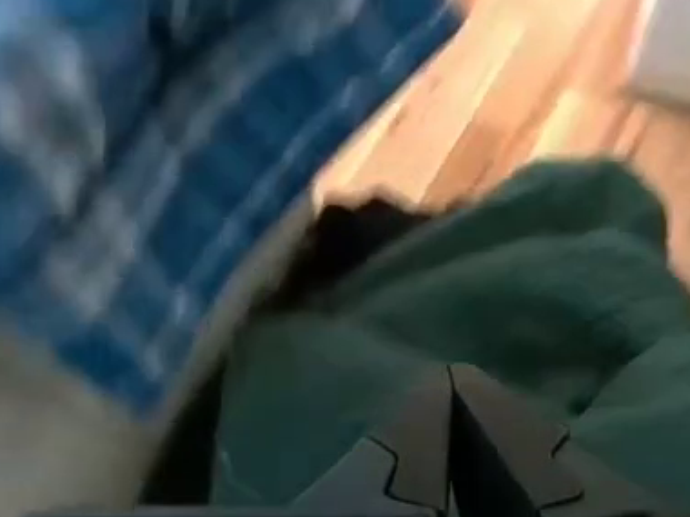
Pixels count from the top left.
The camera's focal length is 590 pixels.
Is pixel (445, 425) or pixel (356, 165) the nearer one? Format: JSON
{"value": "pixel (445, 425)"}
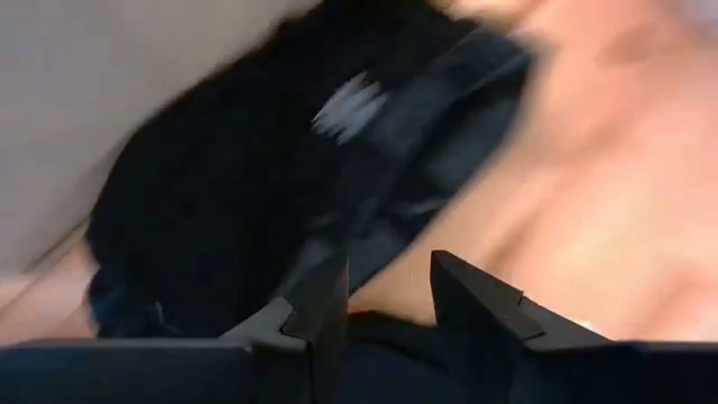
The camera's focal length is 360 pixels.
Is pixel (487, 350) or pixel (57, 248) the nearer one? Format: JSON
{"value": "pixel (487, 350)"}
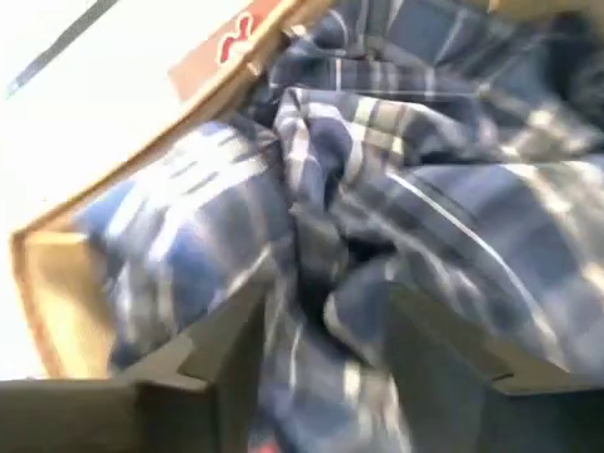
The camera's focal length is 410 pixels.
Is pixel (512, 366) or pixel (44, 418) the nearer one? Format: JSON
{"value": "pixel (44, 418)"}
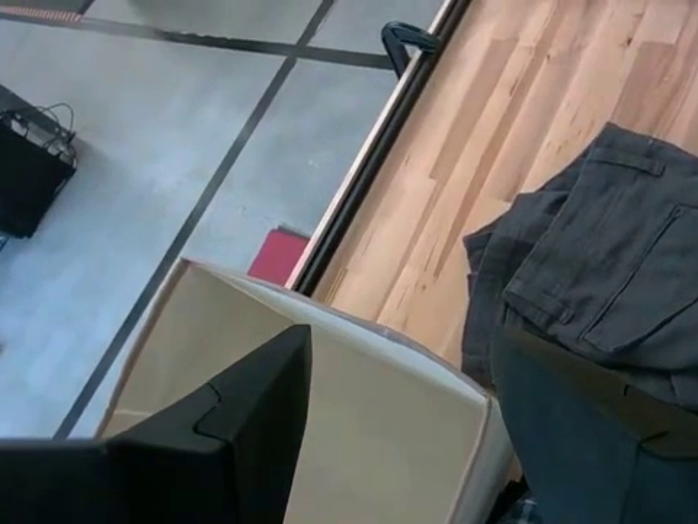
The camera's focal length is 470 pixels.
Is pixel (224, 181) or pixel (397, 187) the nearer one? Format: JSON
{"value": "pixel (397, 187)"}
